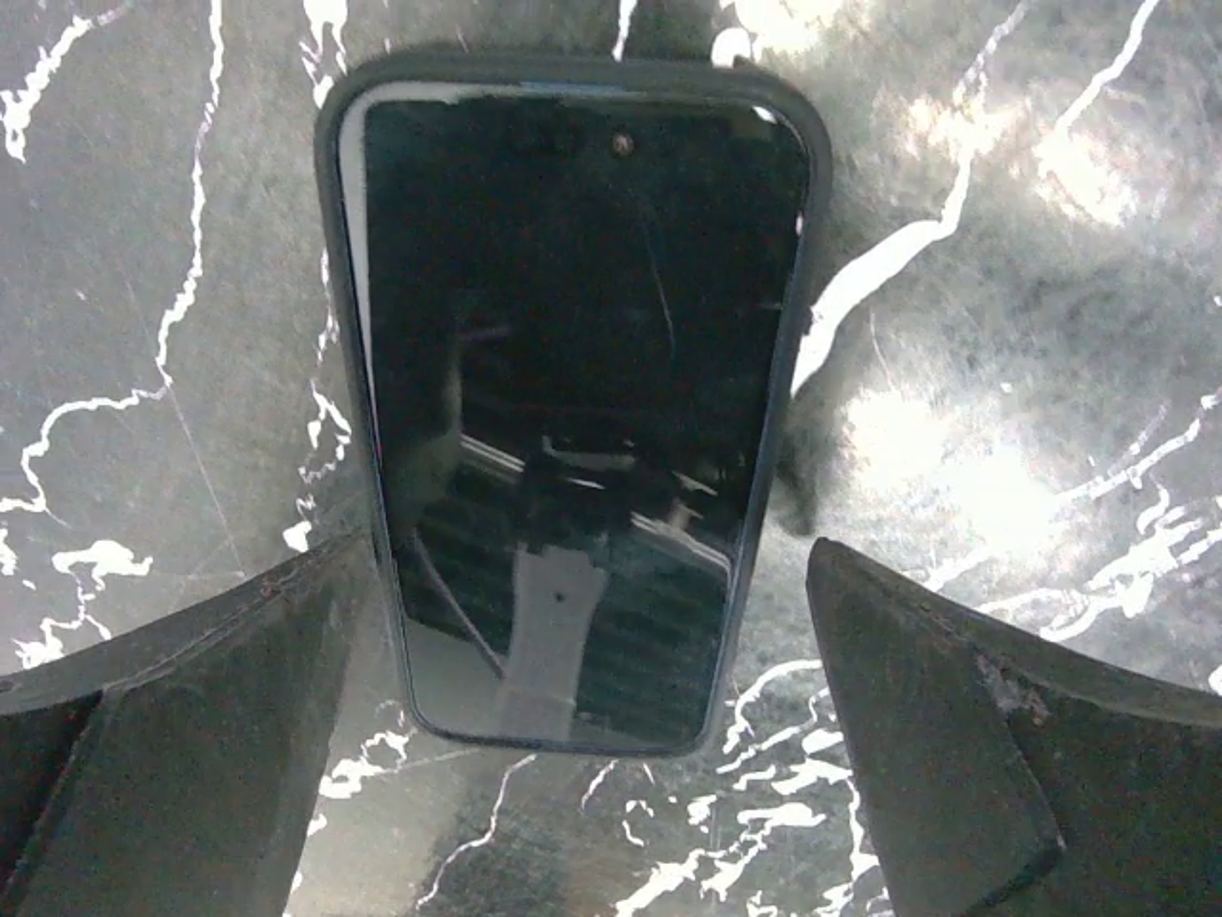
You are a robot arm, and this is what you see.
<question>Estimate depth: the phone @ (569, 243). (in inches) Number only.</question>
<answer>4.6</answer>
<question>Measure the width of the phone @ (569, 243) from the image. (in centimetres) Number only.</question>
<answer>7.5</answer>
